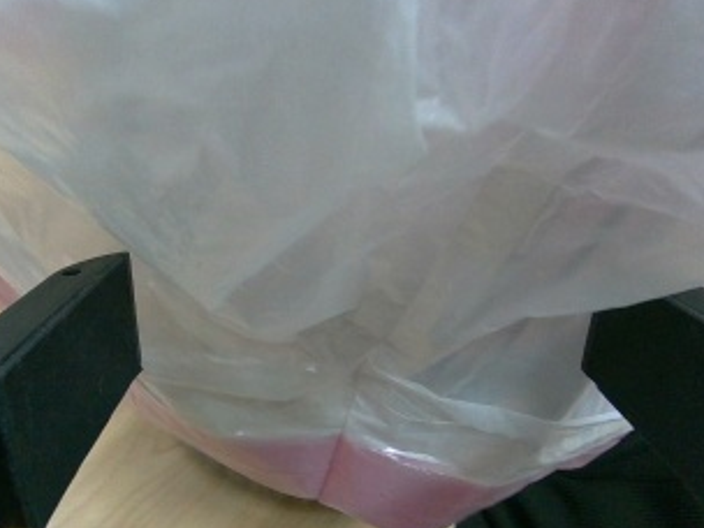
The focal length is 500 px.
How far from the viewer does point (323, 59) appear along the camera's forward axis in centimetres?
6.9

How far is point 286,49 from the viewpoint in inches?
2.75

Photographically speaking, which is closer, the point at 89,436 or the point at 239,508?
the point at 89,436

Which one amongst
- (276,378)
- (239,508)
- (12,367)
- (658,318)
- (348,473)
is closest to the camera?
(12,367)

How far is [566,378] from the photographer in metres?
0.104

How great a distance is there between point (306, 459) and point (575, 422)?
2.86 inches

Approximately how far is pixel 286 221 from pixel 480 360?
4.9 cm

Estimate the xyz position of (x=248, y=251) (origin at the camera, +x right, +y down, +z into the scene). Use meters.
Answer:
(-0.019, -0.002, 0.090)

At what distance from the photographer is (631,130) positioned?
0.225 ft

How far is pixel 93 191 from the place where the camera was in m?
0.089

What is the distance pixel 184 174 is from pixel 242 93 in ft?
0.062

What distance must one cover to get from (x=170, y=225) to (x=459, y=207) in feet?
0.169

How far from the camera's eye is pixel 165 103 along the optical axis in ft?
0.257

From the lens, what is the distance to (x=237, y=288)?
3.71 inches

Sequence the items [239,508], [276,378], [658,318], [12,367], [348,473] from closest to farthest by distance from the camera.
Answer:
[12,367]
[658,318]
[276,378]
[348,473]
[239,508]

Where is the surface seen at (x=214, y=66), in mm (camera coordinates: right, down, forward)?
(-21, -30, 74)

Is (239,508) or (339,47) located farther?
(239,508)

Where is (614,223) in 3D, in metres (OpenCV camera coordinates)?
(0.039, -0.006, 0.077)

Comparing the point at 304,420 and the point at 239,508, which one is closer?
the point at 304,420

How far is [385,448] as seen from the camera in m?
0.125

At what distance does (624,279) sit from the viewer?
8.2 cm

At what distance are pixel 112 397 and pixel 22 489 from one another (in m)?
0.024

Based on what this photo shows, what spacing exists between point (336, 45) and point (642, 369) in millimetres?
69
